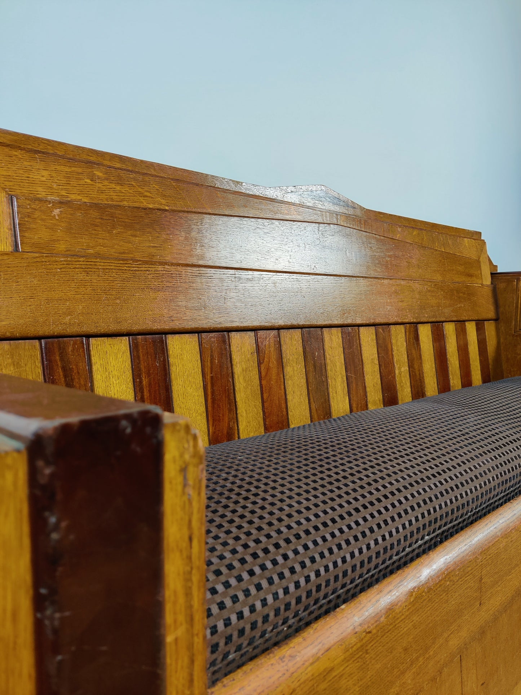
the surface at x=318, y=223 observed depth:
6 ft
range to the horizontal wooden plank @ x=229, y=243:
6 ft
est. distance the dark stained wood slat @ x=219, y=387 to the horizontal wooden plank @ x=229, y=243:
1 ft
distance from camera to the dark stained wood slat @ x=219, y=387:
5 ft
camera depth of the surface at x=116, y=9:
7 ft
